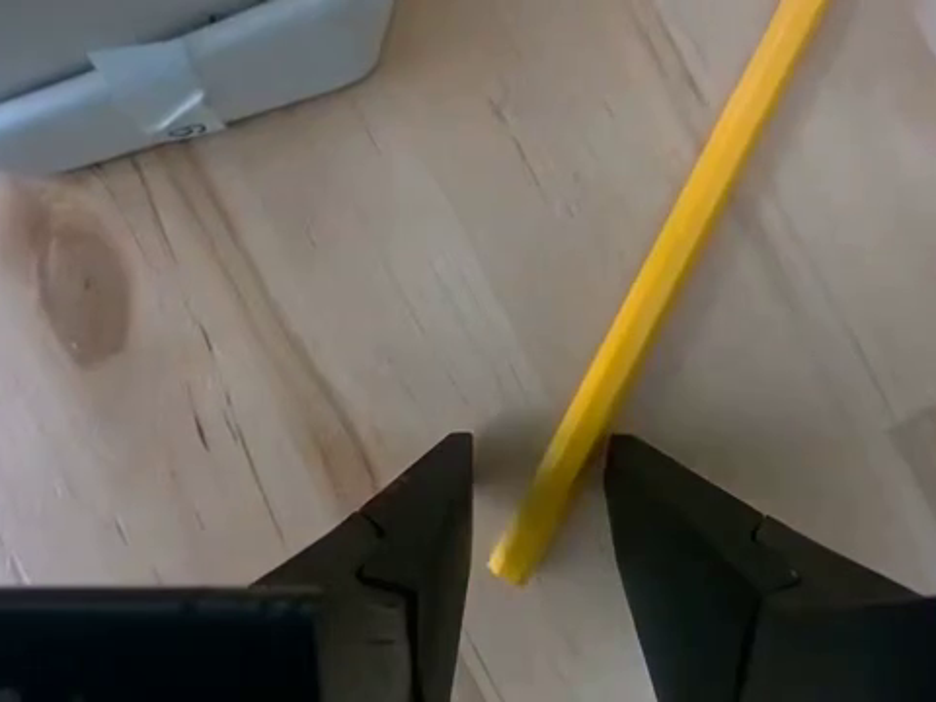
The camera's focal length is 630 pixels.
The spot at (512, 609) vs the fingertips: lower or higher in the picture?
Lower
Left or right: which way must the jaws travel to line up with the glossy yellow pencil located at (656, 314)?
Right
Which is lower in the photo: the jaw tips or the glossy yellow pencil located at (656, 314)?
The jaw tips
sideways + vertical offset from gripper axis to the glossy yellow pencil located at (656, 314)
Right by 1.8 cm and up by 2.5 cm
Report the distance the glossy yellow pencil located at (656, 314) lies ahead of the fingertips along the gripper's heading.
0.8 cm
